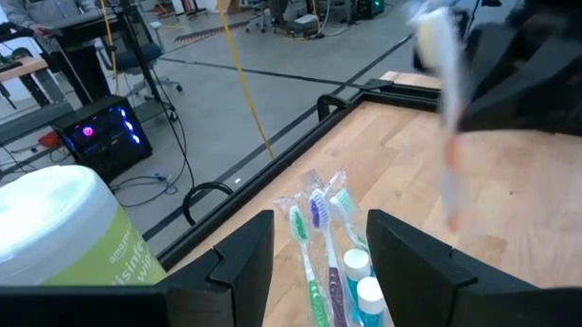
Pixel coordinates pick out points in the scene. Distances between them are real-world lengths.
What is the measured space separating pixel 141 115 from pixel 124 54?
0.530m

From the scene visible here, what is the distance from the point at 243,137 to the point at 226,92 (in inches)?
40.34

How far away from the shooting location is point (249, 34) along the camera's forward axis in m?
5.041

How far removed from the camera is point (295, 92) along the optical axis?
291.5cm

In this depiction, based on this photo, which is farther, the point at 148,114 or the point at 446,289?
the point at 148,114

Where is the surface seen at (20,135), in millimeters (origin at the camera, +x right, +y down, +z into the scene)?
(-1790, -182, 2024)

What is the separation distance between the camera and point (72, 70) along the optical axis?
2293 mm

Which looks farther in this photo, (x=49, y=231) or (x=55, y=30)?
(x=55, y=30)

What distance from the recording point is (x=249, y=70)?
3664mm

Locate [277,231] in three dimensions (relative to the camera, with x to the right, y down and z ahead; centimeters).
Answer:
(-2.0, 9.8, 44.8)

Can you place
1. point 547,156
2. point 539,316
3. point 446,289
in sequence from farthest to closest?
point 547,156, point 446,289, point 539,316

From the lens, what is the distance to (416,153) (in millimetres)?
538

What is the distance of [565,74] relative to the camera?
0.178m

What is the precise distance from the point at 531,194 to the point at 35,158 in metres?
2.821

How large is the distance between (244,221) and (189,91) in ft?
10.780

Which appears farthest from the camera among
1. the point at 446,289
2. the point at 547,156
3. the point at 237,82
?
the point at 237,82

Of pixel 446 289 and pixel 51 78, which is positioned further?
pixel 51 78

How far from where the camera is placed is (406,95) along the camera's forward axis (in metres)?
0.675

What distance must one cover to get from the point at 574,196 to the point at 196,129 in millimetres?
2605

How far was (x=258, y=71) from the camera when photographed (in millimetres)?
3554

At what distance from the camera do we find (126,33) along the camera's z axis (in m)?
2.462

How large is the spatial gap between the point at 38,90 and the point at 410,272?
9.449ft

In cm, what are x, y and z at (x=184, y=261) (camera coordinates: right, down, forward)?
(-14.8, 13.7, 42.9)
